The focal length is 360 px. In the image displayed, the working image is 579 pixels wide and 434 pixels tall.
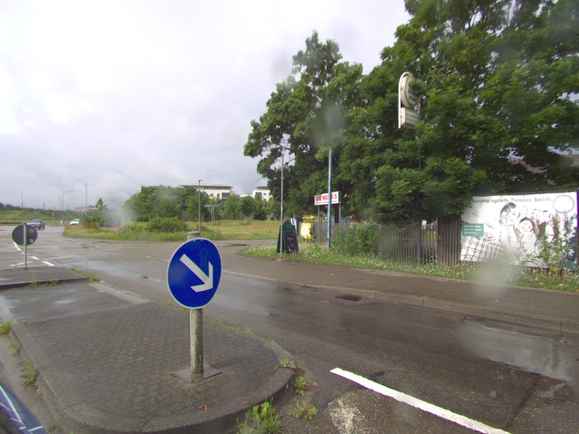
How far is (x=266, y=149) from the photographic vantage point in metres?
19.2

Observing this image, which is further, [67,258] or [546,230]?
[67,258]

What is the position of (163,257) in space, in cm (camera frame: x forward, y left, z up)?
(1652, 567, -175)

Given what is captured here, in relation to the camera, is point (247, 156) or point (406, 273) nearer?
point (406, 273)

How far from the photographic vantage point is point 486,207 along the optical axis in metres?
9.23

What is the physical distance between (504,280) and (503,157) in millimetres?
5532

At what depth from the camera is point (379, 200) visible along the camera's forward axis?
35.4ft

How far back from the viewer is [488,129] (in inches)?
354

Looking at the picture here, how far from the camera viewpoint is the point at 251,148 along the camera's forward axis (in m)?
19.3

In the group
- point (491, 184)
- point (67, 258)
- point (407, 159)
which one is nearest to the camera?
point (491, 184)

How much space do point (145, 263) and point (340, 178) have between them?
847cm

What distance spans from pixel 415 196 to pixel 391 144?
76.6 inches

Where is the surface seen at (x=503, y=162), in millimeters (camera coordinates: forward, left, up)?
(9699, -5754, 1432)

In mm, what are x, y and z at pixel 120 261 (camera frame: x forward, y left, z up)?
(14140, 6542, -1670)

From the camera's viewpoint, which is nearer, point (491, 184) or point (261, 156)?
point (491, 184)

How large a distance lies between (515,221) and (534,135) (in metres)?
2.02

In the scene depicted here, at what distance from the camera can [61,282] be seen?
870 centimetres

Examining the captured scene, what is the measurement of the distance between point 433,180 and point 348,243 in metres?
4.18

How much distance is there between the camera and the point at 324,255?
42.0 ft

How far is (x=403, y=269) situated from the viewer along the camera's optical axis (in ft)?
30.7

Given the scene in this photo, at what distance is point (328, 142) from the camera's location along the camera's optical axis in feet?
50.0

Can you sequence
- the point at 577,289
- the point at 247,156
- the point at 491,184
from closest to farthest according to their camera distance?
the point at 577,289 < the point at 491,184 < the point at 247,156

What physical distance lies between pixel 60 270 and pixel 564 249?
12.6 m
